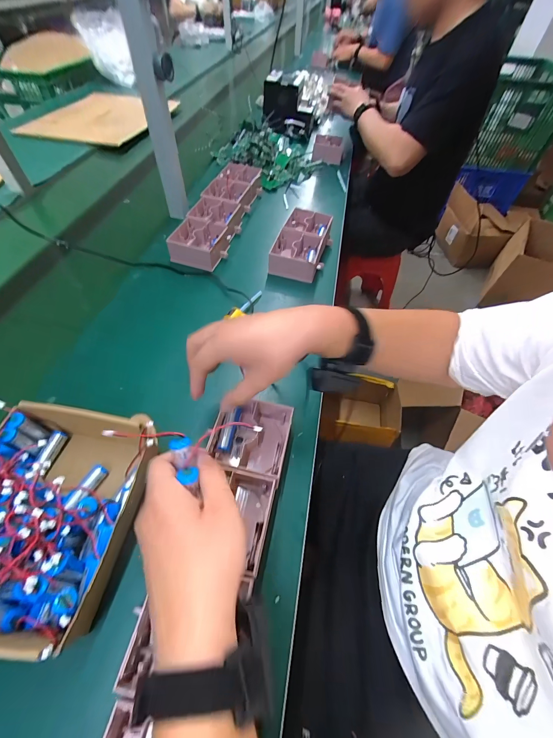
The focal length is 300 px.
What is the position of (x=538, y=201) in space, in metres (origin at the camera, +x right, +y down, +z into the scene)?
(1.674, -1.069, 1.900)

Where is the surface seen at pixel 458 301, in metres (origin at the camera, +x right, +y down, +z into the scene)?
(1.165, -0.432, 1.906)

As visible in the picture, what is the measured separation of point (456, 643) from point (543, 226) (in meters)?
2.091

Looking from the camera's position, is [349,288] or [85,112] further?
[349,288]

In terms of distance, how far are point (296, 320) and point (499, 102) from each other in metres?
2.371

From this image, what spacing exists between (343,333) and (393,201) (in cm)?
112.3

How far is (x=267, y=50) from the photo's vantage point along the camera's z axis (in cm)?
176.0

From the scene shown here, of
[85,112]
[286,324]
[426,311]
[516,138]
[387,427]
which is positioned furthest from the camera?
[516,138]

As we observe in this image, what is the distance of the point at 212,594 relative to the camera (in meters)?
0.200

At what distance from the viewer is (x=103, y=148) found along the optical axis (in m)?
0.928

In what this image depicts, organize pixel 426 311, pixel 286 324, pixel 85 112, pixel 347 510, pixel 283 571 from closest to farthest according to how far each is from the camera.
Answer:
pixel 286 324 < pixel 283 571 < pixel 426 311 < pixel 347 510 < pixel 85 112

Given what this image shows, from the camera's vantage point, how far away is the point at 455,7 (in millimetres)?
716

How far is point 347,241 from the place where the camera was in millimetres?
1297

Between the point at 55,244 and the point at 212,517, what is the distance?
0.633 m

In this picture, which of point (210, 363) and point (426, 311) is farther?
point (426, 311)

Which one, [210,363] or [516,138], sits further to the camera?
[516,138]

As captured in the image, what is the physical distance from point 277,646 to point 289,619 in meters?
0.026

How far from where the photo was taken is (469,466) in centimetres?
36.5

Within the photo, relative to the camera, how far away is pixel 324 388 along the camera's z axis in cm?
36.5

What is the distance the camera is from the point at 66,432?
0.411 metres

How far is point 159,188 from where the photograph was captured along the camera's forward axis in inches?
31.25

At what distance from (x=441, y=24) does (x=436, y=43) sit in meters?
0.046

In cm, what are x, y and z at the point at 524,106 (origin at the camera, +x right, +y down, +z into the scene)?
(140.5, -148.8, 168.6)
